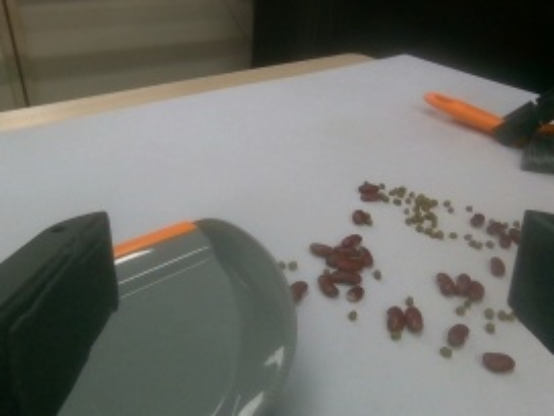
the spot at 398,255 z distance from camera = 27.6 cm
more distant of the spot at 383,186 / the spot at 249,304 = The spot at 383,186
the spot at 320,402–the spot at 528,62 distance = 93.5 cm
